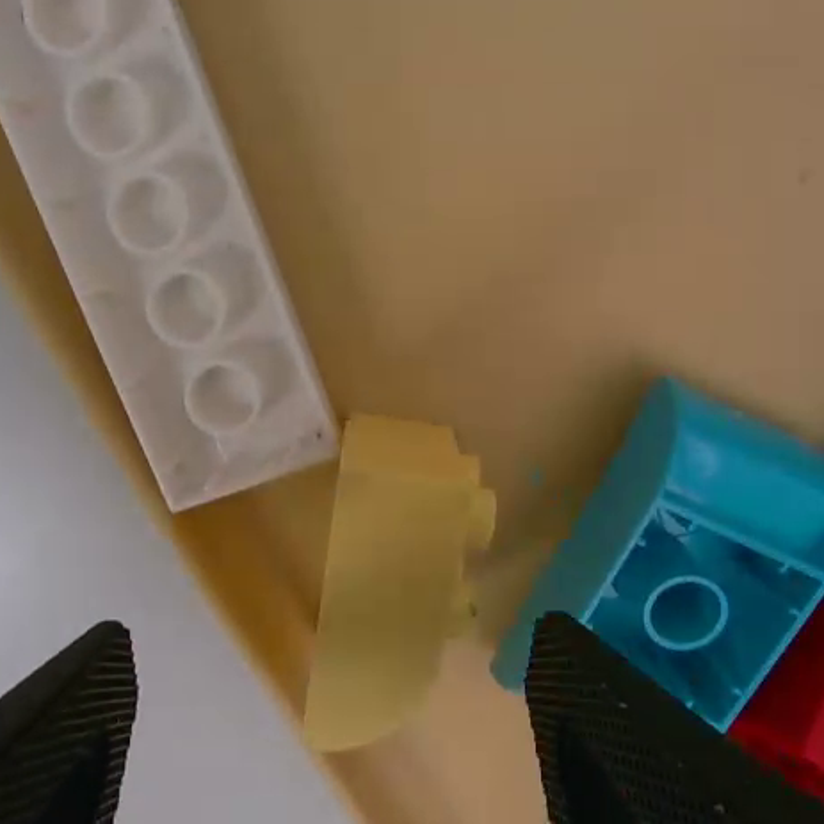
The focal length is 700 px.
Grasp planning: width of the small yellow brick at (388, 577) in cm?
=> 2.3 cm.
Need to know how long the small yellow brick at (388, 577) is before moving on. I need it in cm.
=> 5.4 cm.
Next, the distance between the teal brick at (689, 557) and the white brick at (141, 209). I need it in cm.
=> 10.6 cm.
